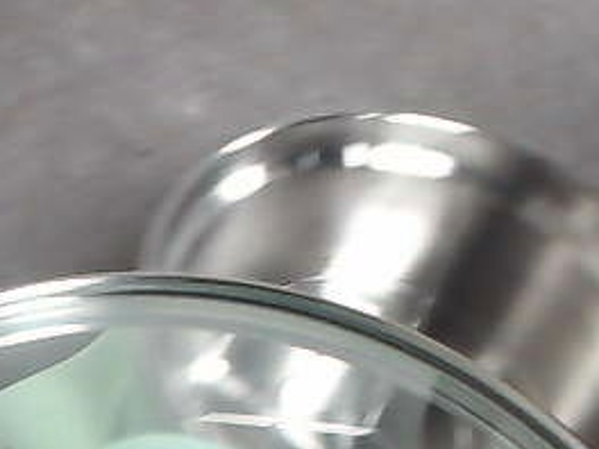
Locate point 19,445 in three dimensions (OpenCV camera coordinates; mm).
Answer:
(-48, 38, 171)

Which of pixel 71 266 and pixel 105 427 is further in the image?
pixel 71 266

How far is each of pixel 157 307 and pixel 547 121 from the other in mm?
410

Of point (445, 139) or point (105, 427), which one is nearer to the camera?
point (105, 427)

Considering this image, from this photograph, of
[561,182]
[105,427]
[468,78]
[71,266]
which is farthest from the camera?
[468,78]

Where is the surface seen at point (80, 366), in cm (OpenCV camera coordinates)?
(-3.9, 2.6, 18.2)

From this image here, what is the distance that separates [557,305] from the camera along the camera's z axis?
12.93 inches

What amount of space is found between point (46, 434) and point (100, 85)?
34.5cm

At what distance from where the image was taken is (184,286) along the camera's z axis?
0.182m

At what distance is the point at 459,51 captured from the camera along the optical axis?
576mm

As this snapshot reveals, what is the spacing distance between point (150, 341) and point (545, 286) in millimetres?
178

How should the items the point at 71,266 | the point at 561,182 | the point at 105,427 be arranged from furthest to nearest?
1. the point at 71,266
2. the point at 561,182
3. the point at 105,427

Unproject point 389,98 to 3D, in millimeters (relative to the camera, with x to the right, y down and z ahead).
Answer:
(45, -64, 541)

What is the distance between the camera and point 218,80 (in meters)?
0.521

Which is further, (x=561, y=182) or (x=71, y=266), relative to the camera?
(x=71, y=266)

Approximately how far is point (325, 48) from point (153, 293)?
0.390 metres

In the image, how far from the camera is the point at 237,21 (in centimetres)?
55.0

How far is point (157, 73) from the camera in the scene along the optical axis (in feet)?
1.687

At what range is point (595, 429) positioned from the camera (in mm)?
309

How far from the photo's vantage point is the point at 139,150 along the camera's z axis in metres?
0.480

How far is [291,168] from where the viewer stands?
31.4 cm

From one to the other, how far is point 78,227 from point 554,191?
208 millimetres
